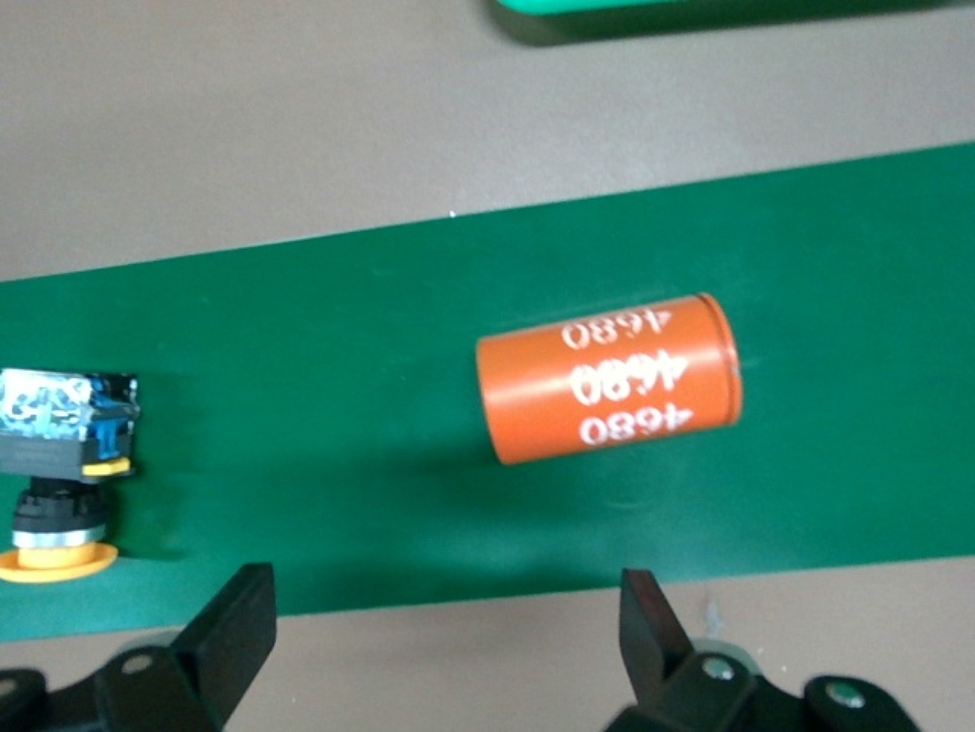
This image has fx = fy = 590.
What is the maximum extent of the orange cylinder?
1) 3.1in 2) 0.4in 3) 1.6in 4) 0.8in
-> 1
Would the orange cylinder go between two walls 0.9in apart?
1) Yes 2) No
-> 2
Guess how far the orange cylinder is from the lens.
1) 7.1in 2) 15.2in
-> 1
